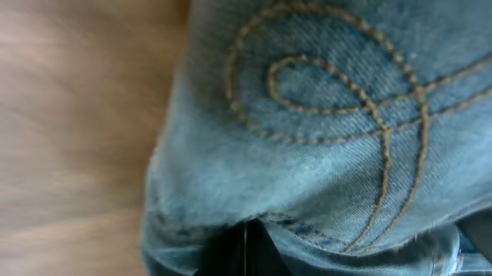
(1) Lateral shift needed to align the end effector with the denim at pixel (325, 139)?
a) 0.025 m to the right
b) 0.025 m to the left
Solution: a) 0.025 m to the right
